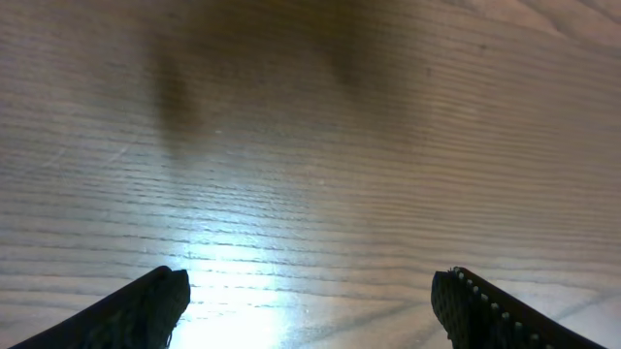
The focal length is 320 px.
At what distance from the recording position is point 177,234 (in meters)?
0.158

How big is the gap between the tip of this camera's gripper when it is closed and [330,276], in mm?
98

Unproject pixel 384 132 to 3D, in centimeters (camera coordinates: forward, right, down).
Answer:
(17.7, 4.0, -2.4)

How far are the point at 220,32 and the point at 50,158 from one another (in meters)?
0.093

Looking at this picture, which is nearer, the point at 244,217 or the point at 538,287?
the point at 244,217

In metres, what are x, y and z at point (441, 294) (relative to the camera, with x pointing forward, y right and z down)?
(0.100, 0.041, 0.038)

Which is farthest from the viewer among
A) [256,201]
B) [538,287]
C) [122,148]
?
[538,287]

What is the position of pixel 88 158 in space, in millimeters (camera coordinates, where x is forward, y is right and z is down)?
(140, -101, -7)

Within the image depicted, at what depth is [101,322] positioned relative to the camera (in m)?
0.063

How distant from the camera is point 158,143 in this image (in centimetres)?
14.7

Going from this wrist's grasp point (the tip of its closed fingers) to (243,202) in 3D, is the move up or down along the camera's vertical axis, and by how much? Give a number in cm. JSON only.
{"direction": "up", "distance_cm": 2.0}

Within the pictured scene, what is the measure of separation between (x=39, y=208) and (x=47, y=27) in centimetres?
7.7

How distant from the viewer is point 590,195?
0.236 metres

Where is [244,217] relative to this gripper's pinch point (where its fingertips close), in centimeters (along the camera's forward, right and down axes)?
(7.1, -3.5, -1.1)

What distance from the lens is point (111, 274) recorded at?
15.4 centimetres

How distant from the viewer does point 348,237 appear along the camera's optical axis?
0.611ft

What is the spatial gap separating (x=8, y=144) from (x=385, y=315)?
0.717ft

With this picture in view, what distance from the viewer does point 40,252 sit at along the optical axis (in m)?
0.143

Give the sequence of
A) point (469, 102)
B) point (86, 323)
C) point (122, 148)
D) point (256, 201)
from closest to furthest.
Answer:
1. point (86, 323)
2. point (122, 148)
3. point (256, 201)
4. point (469, 102)

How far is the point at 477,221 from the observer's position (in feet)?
0.693

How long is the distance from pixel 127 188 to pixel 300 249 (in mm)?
93

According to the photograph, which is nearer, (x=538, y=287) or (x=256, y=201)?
(x=256, y=201)

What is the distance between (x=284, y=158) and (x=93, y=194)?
0.090 metres

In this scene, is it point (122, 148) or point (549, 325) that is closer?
point (549, 325)

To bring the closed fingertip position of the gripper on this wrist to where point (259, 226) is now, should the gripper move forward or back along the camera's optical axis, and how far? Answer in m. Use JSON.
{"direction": "forward", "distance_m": 0.074}

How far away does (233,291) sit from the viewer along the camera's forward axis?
174mm

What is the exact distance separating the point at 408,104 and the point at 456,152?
0.153 ft
